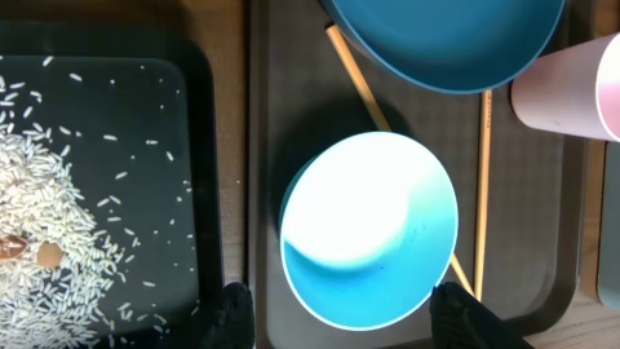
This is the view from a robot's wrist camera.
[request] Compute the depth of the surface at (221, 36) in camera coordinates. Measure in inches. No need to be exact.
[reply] Approximately 10 inches.
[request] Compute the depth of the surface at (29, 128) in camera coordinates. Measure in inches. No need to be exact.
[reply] Approximately 9 inches.
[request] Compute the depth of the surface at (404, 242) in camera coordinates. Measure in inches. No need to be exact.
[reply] Approximately 12 inches.
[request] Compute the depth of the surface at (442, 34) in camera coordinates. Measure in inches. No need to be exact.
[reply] Approximately 12 inches.
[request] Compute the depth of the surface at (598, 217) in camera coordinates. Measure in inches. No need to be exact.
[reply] Approximately 16 inches.
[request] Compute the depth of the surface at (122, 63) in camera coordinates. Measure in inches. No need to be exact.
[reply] Approximately 9 inches.
